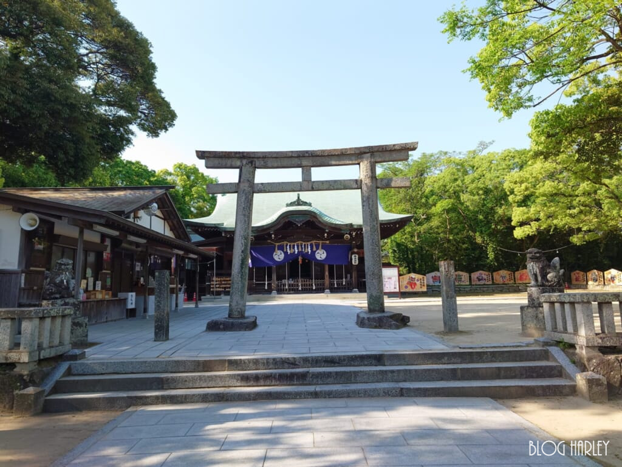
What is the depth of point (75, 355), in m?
5.055
